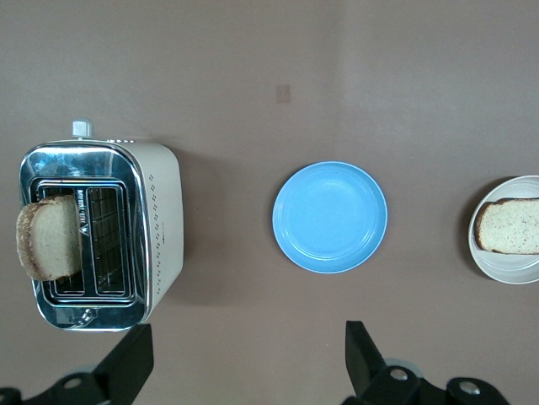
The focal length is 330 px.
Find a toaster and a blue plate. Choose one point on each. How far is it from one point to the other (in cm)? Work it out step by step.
Toaster: pixel (124, 183), depth ≈ 39.0 cm
Blue plate: pixel (330, 208), depth ≈ 57.6 cm
Gap in the image plane ≈ 28.2 cm
Depth gap = 57.6 - 39.0 = 18.6 cm
Straight-line distance = sqrt(gap in the image plane^2 + depth gap^2) = sqrt(28.2^2 + 18.6^2) = 33.8 cm
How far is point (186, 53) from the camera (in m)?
0.534
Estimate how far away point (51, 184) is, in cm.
39.1
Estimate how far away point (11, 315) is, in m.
0.616
